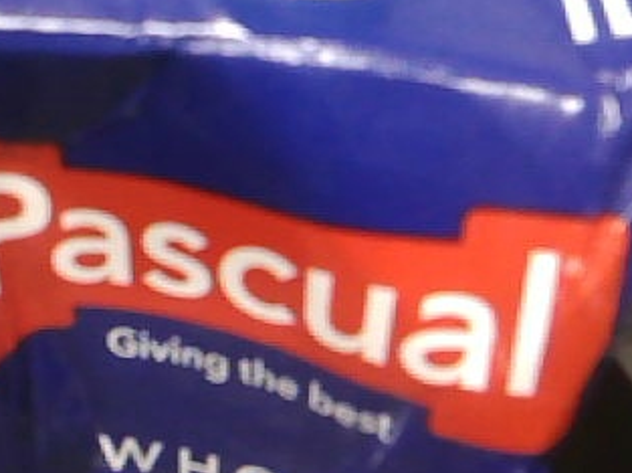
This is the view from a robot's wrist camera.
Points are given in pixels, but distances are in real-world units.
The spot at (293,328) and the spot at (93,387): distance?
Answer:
0.018 metres.
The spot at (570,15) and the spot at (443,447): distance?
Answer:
0.034 metres.
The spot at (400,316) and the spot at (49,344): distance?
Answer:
0.027 metres.
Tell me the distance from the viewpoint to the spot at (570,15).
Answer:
0.065 metres.
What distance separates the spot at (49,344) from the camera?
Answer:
0.076 metres.
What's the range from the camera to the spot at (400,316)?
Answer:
0.071 metres.
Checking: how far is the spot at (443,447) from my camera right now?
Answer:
0.079 metres.
